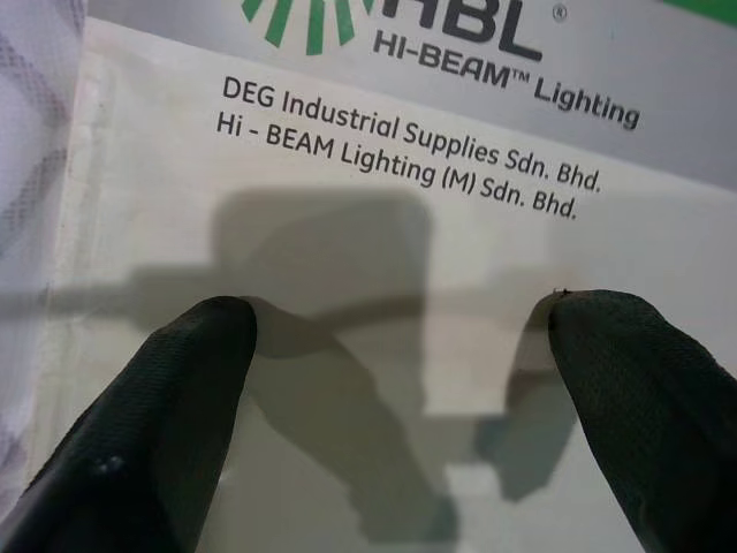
Query: What's the distance to point (412, 98) from the camera position in cm?
Result: 9 cm.
Query: Where along the depth axis is the booklet located at (379, 241), counting from the camera in cm?
Result: The booklet located at (379, 241) sits about 10 cm away.
Query: Quick one: point (540, 47) nearer the lens than point (475, 493)? Answer yes or no.
Result: yes
Query: Along the viewing direction, how far away is point (243, 207) in cm?
Result: Looks like 10 cm.
Query: Please tell me the depth of point (328, 513) as seen from the camera. (in cm)
Result: Around 11 cm.
Query: Could you check if point (481, 381) is closer to the camera than 6 cm? Answer yes or no.
Result: no
